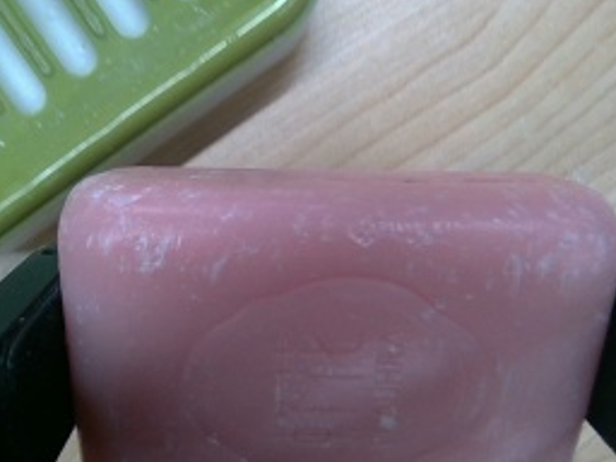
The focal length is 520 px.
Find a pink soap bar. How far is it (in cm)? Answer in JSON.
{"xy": [338, 323], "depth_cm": 7.0}
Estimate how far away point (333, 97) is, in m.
0.150
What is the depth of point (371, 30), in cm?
14.8
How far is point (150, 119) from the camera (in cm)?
11.8
